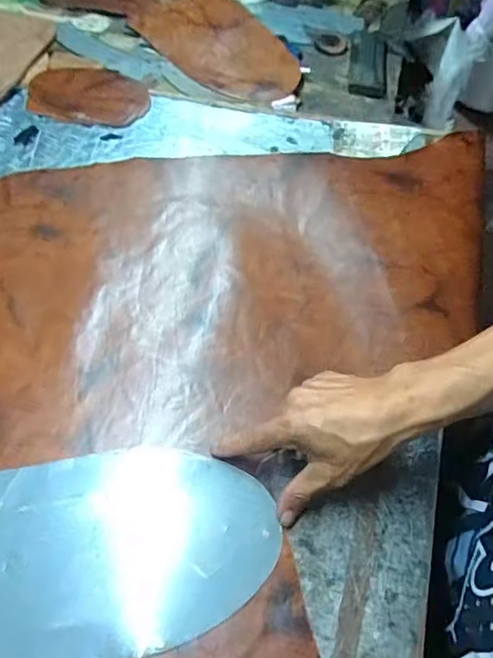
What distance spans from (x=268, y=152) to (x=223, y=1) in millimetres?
382

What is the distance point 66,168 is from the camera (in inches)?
25.77

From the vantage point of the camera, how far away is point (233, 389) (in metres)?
0.49

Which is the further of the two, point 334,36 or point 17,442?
point 334,36

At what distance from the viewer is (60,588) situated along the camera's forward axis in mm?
401

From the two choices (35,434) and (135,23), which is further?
(135,23)

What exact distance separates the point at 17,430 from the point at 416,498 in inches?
13.59

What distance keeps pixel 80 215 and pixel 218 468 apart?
33.6cm

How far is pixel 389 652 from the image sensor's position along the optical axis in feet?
1.25

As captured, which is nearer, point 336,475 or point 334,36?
point 336,475

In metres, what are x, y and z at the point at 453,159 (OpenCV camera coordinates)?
(0.248, -0.202, 0.636)

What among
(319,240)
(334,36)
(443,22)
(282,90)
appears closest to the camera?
(319,240)

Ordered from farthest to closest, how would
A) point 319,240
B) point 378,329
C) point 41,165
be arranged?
point 41,165 → point 319,240 → point 378,329

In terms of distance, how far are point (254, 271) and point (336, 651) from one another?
1.140 ft

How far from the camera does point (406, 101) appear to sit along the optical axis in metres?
1.20

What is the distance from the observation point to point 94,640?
1.251 feet

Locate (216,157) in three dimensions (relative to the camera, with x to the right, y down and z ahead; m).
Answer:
(-0.037, -0.215, 0.664)

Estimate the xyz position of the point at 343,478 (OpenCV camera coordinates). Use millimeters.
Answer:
(72, 111, 398)

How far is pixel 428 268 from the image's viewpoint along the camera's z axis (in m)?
0.55

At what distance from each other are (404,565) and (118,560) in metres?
0.22

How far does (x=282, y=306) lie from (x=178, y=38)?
1.730 ft

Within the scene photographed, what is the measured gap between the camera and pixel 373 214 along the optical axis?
59.3cm

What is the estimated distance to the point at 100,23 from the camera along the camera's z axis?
2.815 ft
